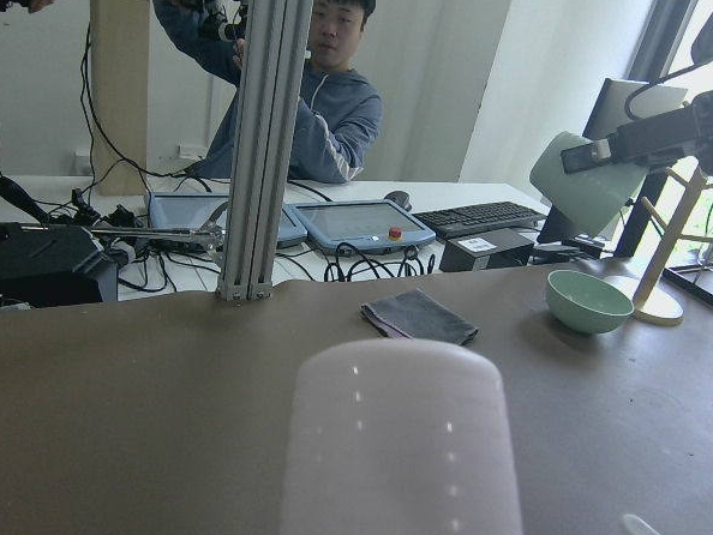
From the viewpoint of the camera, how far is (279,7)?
588 millimetres

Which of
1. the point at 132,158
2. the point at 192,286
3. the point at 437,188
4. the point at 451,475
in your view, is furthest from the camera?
the point at 437,188

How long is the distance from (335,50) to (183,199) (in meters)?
0.710

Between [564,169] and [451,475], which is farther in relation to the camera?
[564,169]

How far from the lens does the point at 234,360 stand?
633 millimetres

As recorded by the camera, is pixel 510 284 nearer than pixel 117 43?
Yes

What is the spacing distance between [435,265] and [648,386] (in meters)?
0.529

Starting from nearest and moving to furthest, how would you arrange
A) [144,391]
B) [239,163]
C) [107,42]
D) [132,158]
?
[144,391]
[239,163]
[107,42]
[132,158]

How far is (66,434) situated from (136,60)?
0.833m

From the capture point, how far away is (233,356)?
0.637m

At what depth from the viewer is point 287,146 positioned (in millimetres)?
668

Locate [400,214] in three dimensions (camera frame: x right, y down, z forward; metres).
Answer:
(0.106, -0.130, 1.357)

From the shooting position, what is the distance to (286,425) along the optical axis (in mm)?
560

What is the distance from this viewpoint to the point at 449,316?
0.803 m

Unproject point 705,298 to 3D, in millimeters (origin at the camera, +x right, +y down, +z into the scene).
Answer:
(679, 60, 1082)

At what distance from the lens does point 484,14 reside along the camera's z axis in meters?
2.327

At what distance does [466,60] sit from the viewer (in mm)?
2423

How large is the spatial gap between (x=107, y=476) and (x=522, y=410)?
450 mm

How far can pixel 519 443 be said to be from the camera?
0.608m

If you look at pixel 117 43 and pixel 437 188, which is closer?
pixel 117 43

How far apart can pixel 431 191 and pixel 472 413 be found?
5.149ft

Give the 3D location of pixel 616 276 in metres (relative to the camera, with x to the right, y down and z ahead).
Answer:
(0.513, 0.018, 1.100)
